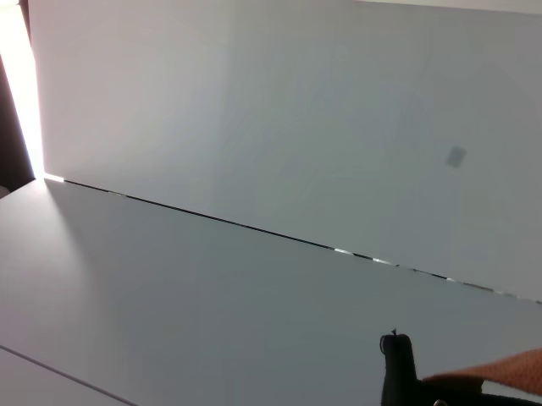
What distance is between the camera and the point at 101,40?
796mm

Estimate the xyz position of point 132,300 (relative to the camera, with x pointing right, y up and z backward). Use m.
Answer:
(-0.170, -0.122, -0.663)

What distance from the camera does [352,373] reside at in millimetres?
577

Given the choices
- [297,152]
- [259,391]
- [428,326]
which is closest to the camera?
[259,391]

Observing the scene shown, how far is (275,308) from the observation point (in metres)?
0.666

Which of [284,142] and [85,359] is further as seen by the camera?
[284,142]

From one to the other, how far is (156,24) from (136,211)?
11.89 inches

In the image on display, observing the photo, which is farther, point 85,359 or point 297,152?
point 297,152

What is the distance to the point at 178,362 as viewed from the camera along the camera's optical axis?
574mm

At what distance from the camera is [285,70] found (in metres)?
0.709

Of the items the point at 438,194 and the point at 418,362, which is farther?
the point at 438,194

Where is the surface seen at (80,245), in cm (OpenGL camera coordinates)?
(-27.3, -6.0, -76.9)

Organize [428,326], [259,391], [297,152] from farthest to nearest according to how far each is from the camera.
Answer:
[297,152] > [428,326] > [259,391]

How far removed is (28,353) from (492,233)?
588 mm

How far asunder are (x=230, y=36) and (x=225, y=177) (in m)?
0.214

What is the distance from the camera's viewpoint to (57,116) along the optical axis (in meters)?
0.897

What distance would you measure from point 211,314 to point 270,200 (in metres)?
0.225

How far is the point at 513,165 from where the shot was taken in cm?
64.9

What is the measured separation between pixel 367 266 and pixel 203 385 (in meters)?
0.318

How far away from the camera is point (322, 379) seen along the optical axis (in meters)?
0.567

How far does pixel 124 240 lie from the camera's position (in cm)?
78.7

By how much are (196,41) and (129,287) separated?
1.172 ft

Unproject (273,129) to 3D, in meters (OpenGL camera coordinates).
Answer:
(0.011, 0.111, -0.753)
